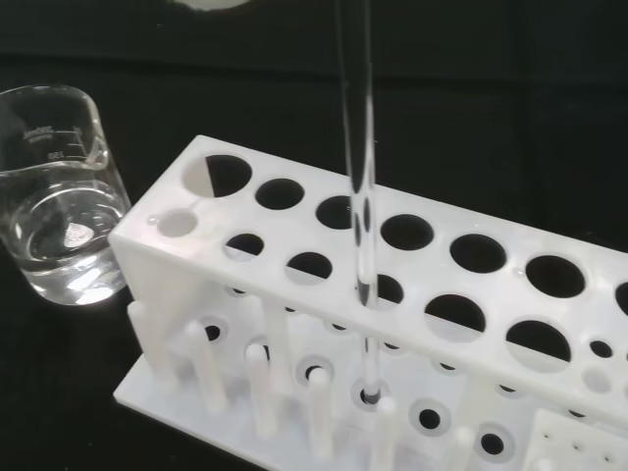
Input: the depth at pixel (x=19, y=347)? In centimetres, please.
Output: about 31.0 cm
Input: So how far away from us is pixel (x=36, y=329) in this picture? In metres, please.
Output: about 0.317 m
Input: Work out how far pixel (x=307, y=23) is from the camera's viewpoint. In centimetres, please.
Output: about 51.6 cm
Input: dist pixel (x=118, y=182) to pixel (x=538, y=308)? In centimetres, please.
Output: about 20.6 cm
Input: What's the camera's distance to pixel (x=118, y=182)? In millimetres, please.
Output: about 302 mm
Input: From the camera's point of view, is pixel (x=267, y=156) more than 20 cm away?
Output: yes
